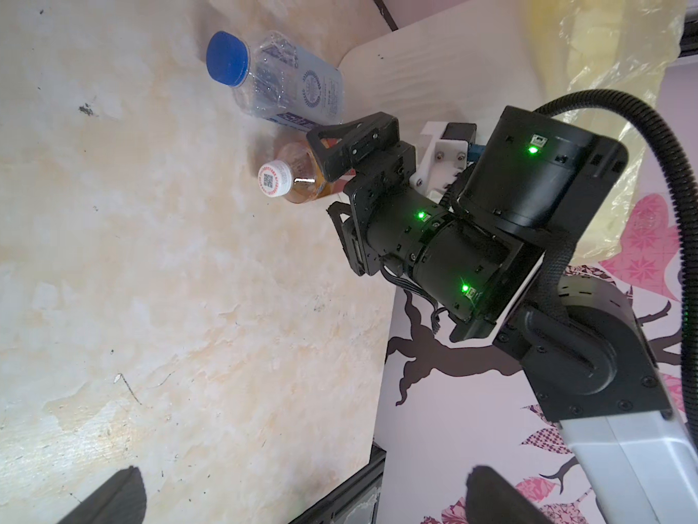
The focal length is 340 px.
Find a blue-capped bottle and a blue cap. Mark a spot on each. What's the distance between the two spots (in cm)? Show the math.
Blue-capped bottle: at (287, 86), depth: about 29.8 cm
Blue cap: at (226, 47), depth: about 26.3 cm
Gap across the image: about 4.6 cm
Depth gap = 29.8 - 26.3 = 3.5 cm
Straight-line distance = sqrt(gap across the image^2 + depth gap^2) = sqrt(4.6^2 + 3.5^2) = 5.8 cm
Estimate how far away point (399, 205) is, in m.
0.267
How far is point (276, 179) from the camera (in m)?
0.328
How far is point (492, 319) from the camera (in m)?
0.216
